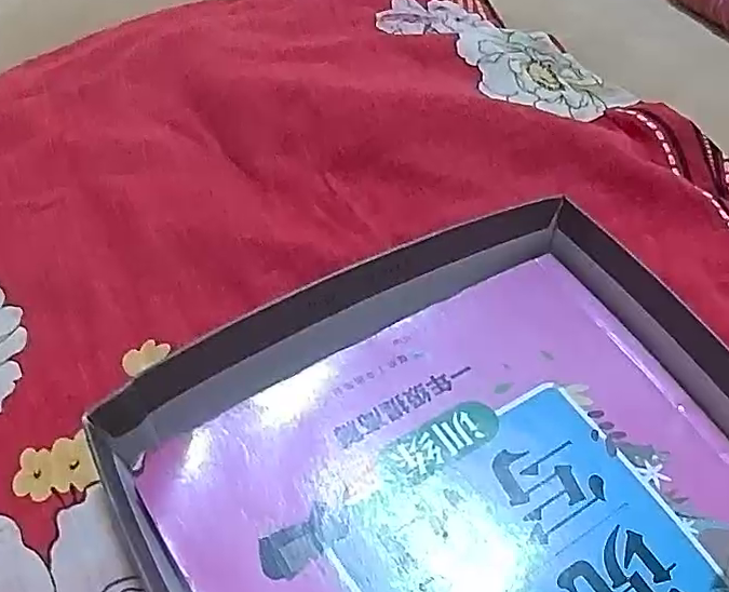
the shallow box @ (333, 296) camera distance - 26.7cm
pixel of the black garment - Not in the image
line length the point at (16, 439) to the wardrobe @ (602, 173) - Wardrobe not found
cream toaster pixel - Cream toaster not found
